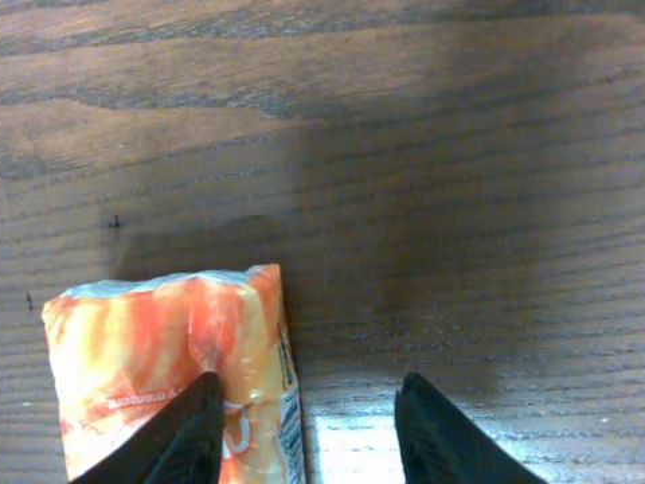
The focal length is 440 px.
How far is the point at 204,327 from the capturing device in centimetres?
9.1

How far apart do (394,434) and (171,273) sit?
71 mm

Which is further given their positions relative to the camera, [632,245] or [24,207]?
[24,207]

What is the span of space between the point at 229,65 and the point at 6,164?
0.239 feet

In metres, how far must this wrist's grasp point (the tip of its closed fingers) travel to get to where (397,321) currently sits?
0.029

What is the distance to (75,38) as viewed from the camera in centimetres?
11.5

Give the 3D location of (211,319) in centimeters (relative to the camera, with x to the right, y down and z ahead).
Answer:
(-2.3, 1.6, 9.1)

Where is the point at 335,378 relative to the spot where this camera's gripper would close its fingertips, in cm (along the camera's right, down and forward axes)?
(0.8, 0.1, 1.5)

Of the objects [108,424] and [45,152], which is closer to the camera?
[108,424]

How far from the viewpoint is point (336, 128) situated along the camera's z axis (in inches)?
4.13

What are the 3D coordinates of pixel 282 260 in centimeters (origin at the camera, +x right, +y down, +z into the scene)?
(-1.0, 0.5, 11.0)

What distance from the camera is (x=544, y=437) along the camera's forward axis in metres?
0.103

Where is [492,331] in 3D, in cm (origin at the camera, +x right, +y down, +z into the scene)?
(4.0, 2.1, 10.3)

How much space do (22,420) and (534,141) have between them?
0.528 ft

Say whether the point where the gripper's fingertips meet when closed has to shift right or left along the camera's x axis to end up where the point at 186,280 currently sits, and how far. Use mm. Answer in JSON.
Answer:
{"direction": "left", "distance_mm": 25}

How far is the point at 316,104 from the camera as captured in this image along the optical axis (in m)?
0.105

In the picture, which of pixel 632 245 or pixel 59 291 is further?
pixel 59 291

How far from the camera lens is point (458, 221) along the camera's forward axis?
0.102 meters

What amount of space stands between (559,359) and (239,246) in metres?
0.080

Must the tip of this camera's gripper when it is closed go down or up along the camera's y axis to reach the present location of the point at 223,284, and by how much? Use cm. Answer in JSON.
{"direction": "up", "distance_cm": 2.5}

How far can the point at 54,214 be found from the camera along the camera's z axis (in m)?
0.120

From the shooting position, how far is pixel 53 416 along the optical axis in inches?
4.97

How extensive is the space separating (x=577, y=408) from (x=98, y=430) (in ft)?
0.353

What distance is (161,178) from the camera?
11.4 centimetres

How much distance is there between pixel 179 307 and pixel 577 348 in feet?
0.292
